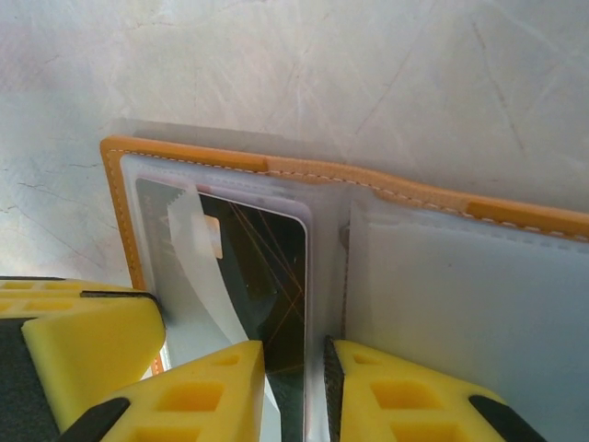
Which is nearer to us in this shot, the point at column 96, row 394 or the point at column 454, row 402? Reply in plain English. Answer: Of the point at column 96, row 394 and the point at column 454, row 402, the lower depth value goes to the point at column 454, row 402.
Which is nearer to us in this shot, the point at column 560, row 344 or the point at column 206, row 114? Reply in plain English. Answer: Of the point at column 560, row 344 and the point at column 206, row 114, the lower depth value goes to the point at column 560, row 344.
Which is nearer to us in this shot, the point at column 489, row 187 or the point at column 196, row 222? Reply in plain English. Answer: Of the point at column 489, row 187 and the point at column 196, row 222, the lower depth value goes to the point at column 489, row 187.
